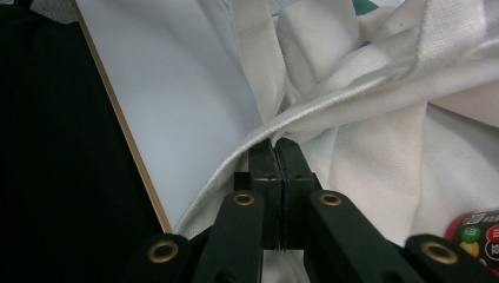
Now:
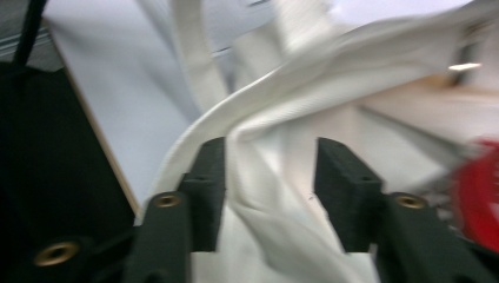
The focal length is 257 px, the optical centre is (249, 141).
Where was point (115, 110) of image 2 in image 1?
[137, 78]
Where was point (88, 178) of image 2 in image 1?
[100, 154]
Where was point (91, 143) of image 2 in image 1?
[105, 113]
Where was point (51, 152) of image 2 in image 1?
[59, 119]
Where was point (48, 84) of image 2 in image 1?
[60, 38]
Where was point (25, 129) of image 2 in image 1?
[31, 88]
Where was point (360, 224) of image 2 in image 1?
on the gripper
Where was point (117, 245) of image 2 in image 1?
on the gripper
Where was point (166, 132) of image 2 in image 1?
[196, 111]
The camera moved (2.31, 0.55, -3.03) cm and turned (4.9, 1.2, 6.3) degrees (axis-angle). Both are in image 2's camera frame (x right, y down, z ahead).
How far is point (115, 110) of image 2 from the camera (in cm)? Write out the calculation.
Match in image 1: (137, 78)
Lens distortion: small
Corrected for the turn = (137, 78) rotated by (-4.9, -1.2, -6.3) degrees = (127, 113)
Disparity in x = 127 - 115 = 12 px
Pixels from centre = 127 - 249 = -122 px
Depth = (focal length · move right - pixels from centre · move ahead) / disparity = (257 · 2.31 - (-122) · (-3.03)) / 12 = (593.67 - 369.66) / 12 = 224.01 / 12 = 18.7 cm
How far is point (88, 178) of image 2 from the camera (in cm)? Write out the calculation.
Match in image 1: (100, 154)
Lens distortion: small
Corrected for the turn = (100, 154) rotated by (-4.9, -1.2, -6.3) degrees = (95, 193)
Disparity in y = 193 - 178 = 15 px
Pixels from centre = 193 - 141 = 52 px
Depth = (focal length · move down - pixels from centre · move ahead) / disparity = (257 · 0.55 - 52 · (-3.03)) / 15 = (141.35 - (-157.56)) / 15 = 298.91 / 15 = 19.9 cm
